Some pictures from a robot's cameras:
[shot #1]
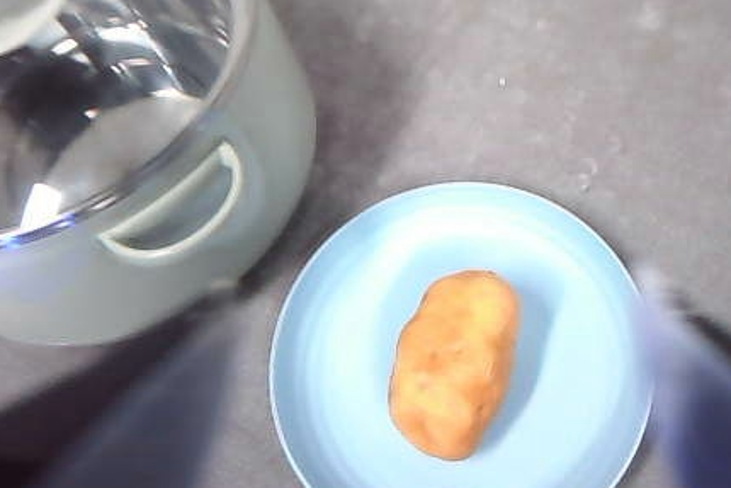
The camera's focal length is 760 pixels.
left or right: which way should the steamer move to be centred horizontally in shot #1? right
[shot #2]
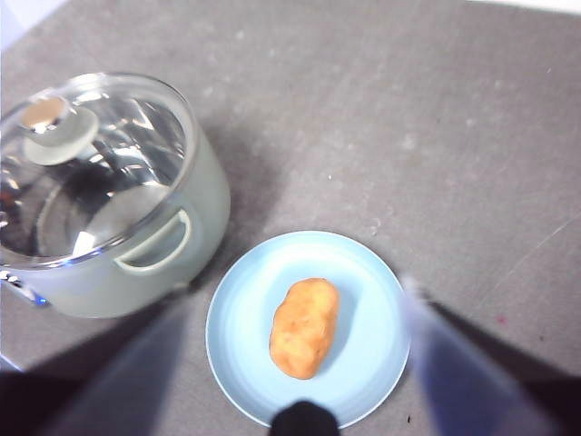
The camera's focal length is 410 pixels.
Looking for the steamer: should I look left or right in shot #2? left
